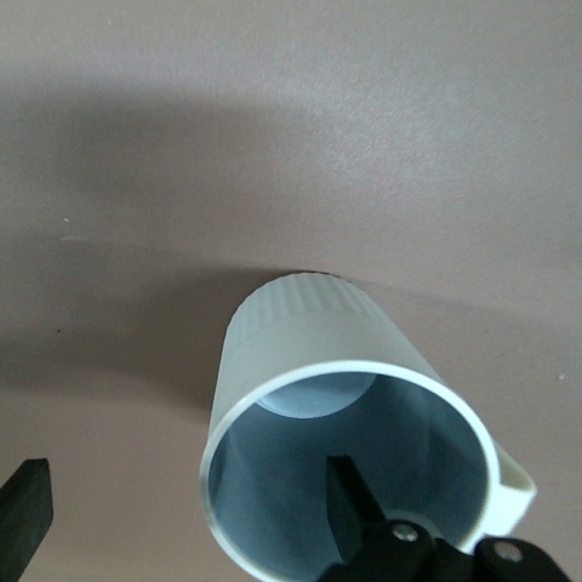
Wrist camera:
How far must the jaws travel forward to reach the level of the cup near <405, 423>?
I'd say 0.020 meters.

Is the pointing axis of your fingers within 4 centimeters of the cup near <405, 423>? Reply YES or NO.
NO

